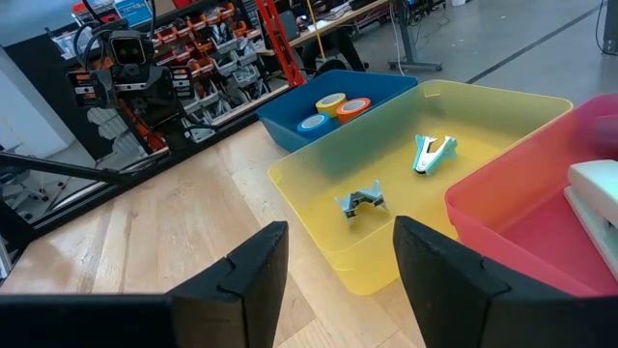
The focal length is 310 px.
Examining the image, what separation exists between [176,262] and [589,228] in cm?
42.5

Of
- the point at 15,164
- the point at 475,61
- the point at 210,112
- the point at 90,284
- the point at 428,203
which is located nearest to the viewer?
the point at 428,203

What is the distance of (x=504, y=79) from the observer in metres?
2.477

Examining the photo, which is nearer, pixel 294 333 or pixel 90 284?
pixel 294 333

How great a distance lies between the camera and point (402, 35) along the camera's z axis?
10.712ft

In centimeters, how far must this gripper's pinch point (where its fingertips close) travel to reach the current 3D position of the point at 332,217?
24.7

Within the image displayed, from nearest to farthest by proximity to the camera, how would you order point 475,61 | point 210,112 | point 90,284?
point 90,284
point 210,112
point 475,61

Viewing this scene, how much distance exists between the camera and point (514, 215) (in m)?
0.268

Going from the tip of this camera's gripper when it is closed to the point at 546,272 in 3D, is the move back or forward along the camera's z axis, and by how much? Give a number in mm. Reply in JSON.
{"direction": "forward", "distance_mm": 61}

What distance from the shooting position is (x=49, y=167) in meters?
0.601

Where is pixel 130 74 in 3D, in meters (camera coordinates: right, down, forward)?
(-0.298, -0.167, 0.516)

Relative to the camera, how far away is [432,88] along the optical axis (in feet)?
1.395

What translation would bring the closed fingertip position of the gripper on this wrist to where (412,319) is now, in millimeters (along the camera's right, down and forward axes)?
(66, 87, 115)

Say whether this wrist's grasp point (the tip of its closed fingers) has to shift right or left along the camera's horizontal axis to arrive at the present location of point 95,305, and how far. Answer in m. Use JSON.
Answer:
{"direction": "left", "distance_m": 0.034}

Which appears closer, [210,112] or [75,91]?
[75,91]

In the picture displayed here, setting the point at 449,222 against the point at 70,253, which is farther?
the point at 70,253

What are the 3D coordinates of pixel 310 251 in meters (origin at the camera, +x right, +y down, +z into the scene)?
(0.002, 0.080, 0.322)

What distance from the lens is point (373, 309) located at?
0.242 metres

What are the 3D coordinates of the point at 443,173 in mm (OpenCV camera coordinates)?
(151, -1, 344)

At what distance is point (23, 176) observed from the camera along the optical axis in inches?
155.84

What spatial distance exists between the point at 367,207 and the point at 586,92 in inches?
94.57

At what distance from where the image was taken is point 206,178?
1.935ft

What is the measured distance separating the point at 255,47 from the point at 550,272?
2.470 meters

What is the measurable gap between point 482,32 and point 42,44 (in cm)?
507.0

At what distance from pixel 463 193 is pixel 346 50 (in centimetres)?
311.9

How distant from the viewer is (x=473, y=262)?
69 millimetres

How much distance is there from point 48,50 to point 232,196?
450.6cm
